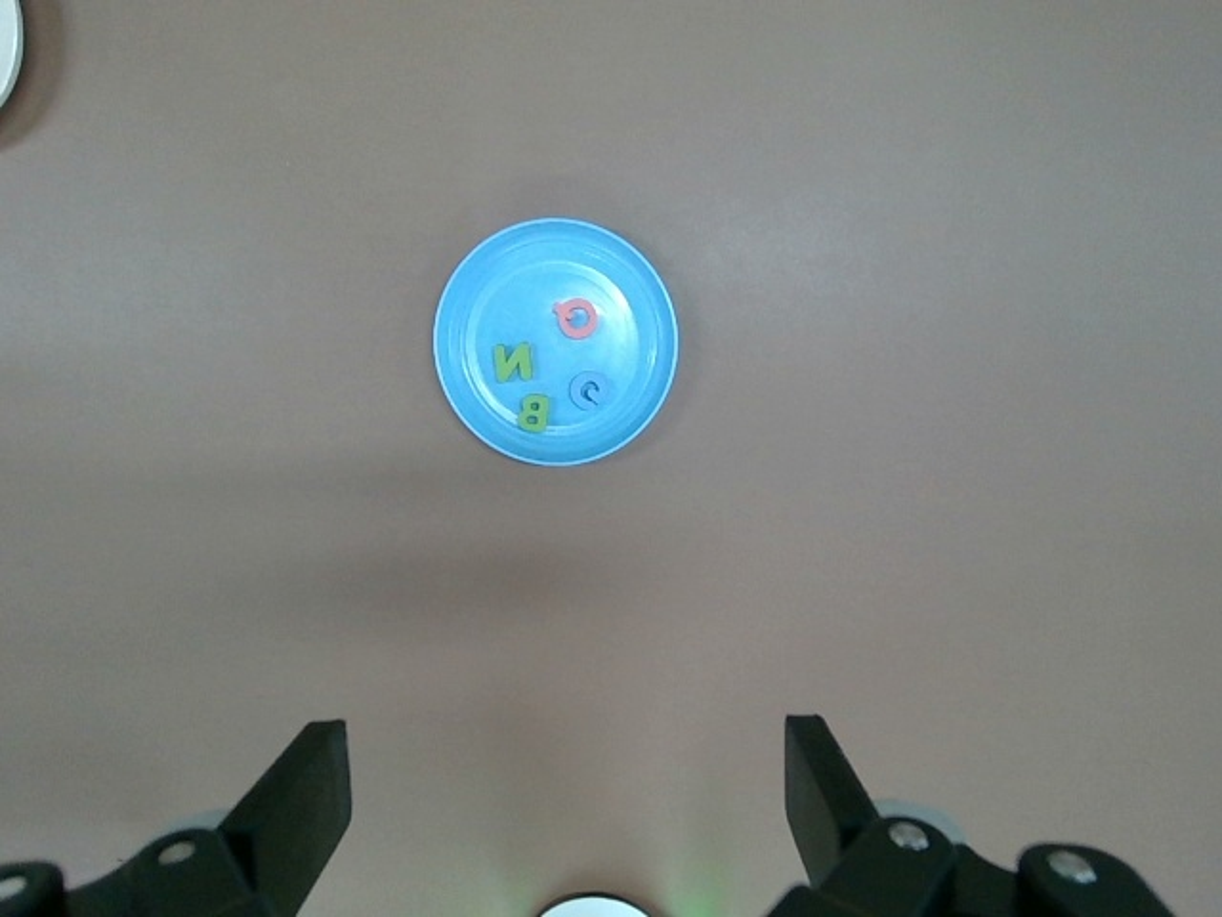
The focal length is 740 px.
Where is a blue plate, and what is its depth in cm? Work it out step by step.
Location: (497, 298)
Edge pixels: (555, 218), (555, 465)
Apparent size = 465 - 218 = 247 px
Real size ~ 19.8 cm
Depth = focal length * real size / apparent size = 740 * 19.8 / 247 = 59.3 cm
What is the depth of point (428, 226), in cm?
60.9
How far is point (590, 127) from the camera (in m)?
0.594
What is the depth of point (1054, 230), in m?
0.598
